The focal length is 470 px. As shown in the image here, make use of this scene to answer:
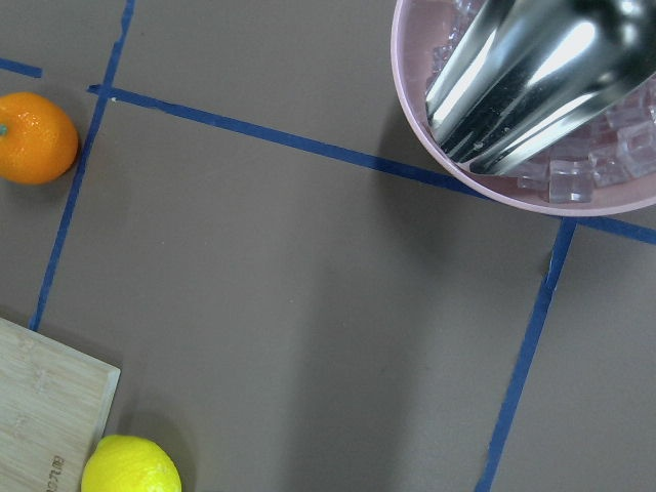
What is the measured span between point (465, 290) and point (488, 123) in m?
0.125

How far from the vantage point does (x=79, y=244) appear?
0.428m

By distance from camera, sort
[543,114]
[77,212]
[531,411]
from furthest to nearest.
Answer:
[77,212] > [531,411] > [543,114]

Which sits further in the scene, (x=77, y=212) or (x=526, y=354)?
(x=77, y=212)

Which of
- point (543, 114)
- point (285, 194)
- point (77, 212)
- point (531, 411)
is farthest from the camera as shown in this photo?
point (77, 212)

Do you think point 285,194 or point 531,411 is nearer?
point 531,411

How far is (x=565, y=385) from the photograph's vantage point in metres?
0.336

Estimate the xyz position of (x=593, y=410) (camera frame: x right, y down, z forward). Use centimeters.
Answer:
(18.6, 11.7, 33.1)

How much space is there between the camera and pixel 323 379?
0.375 m

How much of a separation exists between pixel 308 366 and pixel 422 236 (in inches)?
5.40

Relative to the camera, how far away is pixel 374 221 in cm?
37.0

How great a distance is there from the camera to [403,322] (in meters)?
0.362

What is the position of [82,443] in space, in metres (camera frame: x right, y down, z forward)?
(-0.210, 0.170, 0.403)

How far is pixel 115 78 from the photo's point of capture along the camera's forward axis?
425 mm

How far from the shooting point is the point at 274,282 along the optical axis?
386mm

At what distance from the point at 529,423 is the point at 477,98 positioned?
0.230 m

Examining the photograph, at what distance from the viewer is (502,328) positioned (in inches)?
13.64

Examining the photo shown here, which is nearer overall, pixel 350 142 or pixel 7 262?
pixel 350 142

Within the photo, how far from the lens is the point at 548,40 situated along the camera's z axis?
0.271 m

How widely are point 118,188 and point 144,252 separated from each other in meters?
0.063

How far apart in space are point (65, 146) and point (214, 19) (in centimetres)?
16.7

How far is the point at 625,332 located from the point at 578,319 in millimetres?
31

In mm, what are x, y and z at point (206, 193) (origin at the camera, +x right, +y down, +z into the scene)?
(-104, -43, 402)
